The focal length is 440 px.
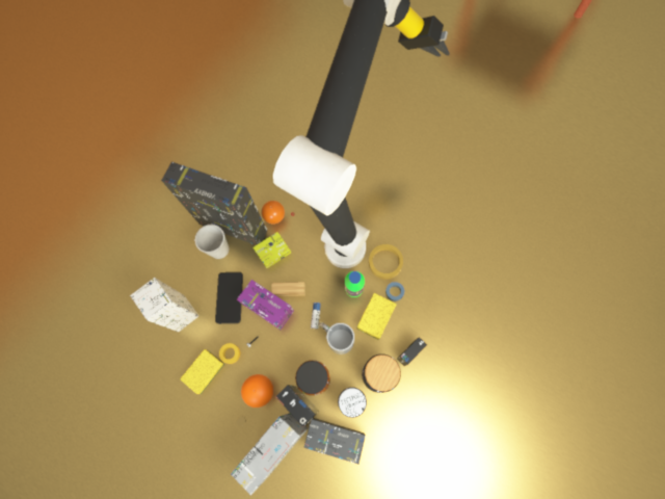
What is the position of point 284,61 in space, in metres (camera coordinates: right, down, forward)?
(-0.164, -0.635, 1.489)

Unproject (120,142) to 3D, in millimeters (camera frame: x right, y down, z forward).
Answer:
(-681, -341, 1409)

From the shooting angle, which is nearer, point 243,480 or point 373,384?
point 243,480

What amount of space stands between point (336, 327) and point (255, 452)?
0.366 meters

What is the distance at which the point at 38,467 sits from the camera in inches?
44.02

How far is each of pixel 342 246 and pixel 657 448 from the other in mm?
927

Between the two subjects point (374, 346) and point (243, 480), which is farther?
point (374, 346)

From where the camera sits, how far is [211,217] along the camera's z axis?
3.891 feet

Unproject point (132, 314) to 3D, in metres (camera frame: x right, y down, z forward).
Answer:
(-0.561, 0.182, 1.234)

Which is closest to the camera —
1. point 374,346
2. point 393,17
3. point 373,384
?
point 393,17

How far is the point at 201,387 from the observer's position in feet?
3.746

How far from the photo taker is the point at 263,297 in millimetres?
1159

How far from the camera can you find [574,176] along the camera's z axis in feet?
4.352

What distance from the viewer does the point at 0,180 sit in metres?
1.379

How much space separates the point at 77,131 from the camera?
142.7 cm

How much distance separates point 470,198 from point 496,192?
8.0 cm

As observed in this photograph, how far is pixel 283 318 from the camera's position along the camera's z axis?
1154mm

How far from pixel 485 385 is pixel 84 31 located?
1.750 meters

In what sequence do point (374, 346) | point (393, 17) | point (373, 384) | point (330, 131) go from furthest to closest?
point (374, 346)
point (373, 384)
point (393, 17)
point (330, 131)

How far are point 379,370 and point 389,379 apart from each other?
30 millimetres

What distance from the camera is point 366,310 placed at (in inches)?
46.40

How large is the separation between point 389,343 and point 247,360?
0.384 m

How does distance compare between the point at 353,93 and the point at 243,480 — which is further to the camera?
the point at 243,480
